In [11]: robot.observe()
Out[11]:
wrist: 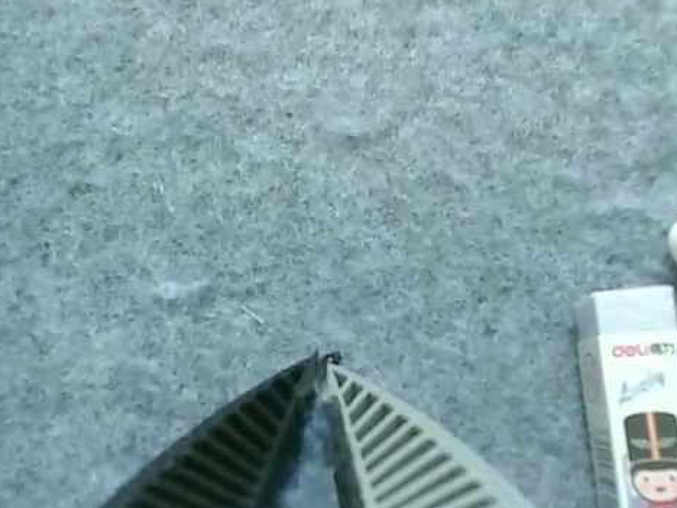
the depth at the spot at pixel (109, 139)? around 165mm
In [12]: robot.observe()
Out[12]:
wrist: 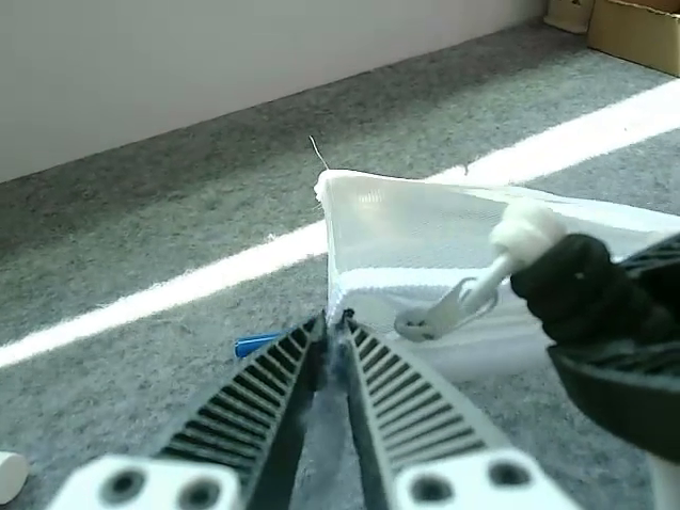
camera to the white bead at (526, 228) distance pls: around 83mm
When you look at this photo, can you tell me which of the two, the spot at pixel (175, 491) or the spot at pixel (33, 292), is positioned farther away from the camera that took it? the spot at pixel (33, 292)
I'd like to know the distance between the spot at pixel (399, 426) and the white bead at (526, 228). around 43mm
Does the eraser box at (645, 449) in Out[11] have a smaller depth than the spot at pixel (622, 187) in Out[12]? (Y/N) Y
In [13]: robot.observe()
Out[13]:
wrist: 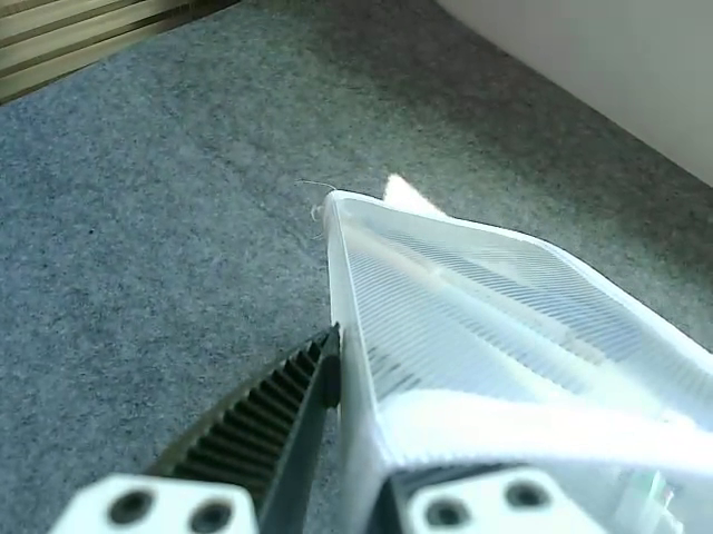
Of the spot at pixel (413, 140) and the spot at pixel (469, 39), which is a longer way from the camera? the spot at pixel (469, 39)
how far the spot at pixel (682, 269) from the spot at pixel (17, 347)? around 450mm
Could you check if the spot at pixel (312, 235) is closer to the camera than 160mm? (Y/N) N
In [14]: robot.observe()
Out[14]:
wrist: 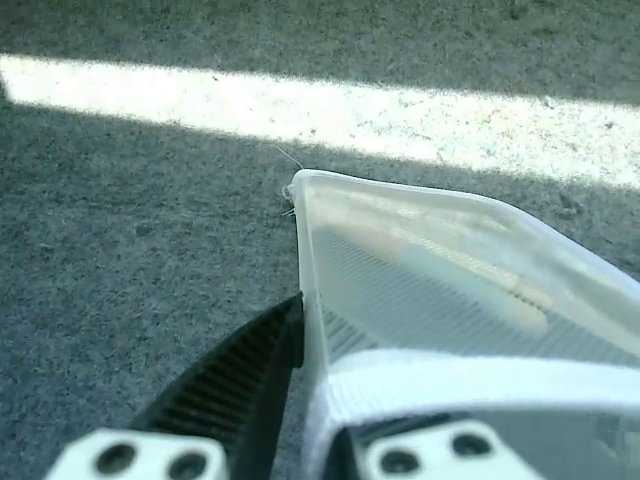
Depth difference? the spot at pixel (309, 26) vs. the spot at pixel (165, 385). around 41mm
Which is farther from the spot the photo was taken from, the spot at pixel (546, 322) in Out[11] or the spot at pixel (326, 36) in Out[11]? the spot at pixel (326, 36) in Out[11]
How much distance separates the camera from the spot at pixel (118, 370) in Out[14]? around 265mm
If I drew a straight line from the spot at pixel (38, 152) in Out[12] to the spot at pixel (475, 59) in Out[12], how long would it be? around 421mm
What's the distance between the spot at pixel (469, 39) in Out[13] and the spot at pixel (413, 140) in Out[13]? around 158mm
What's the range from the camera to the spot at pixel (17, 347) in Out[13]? around 294mm
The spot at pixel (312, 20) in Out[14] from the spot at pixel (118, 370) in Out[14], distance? around 253mm
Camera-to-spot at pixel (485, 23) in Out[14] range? around 301mm
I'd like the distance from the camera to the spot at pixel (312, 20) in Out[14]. around 304mm
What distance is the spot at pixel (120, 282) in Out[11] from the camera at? around 156mm
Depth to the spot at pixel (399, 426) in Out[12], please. around 90mm
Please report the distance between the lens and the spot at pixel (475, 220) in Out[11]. around 148mm
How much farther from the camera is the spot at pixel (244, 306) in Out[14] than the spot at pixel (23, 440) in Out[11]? 119mm
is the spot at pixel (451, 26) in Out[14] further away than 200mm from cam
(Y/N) Y
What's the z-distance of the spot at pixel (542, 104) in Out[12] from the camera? around 419mm
